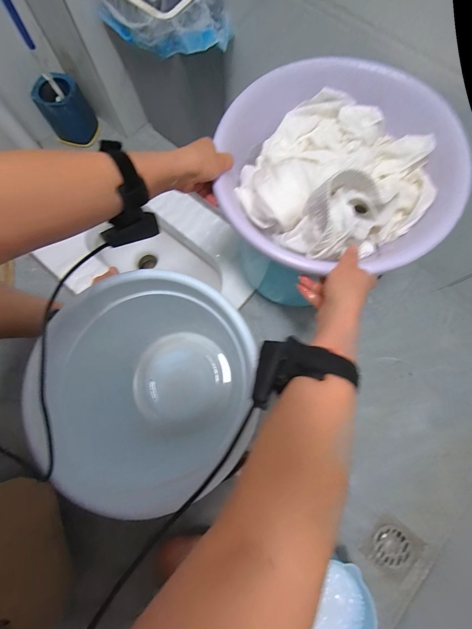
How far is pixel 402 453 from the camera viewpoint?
59.4 centimetres

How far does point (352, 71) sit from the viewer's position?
43.1cm

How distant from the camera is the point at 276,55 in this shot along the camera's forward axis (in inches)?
21.18

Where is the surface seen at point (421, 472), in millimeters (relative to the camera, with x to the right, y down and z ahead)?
(396, 338, 587)

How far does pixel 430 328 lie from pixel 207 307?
570 millimetres

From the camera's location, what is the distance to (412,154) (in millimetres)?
401

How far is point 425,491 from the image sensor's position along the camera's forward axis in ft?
1.890

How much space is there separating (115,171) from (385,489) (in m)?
0.732

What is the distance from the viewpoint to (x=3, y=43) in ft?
2.382

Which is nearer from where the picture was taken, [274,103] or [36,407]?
[36,407]

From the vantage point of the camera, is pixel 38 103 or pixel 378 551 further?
pixel 38 103

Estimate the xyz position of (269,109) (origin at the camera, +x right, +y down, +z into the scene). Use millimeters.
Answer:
(54, -335, 448)

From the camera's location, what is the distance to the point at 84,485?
0.482 meters

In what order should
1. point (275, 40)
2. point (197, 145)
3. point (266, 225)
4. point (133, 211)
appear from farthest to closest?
point (275, 40) → point (266, 225) → point (197, 145) → point (133, 211)

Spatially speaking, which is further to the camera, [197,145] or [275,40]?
[275,40]

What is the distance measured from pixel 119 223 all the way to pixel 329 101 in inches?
15.90

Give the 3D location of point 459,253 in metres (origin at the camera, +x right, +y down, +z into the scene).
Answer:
(0.550, -0.151, 0.675)

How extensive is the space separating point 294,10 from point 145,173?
0.434 metres

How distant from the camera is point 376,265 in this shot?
0.354 metres

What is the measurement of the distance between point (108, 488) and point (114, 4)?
2.984 ft

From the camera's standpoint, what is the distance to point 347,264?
32.8 cm

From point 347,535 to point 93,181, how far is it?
743mm

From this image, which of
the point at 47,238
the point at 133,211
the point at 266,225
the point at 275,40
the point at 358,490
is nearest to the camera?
the point at 47,238
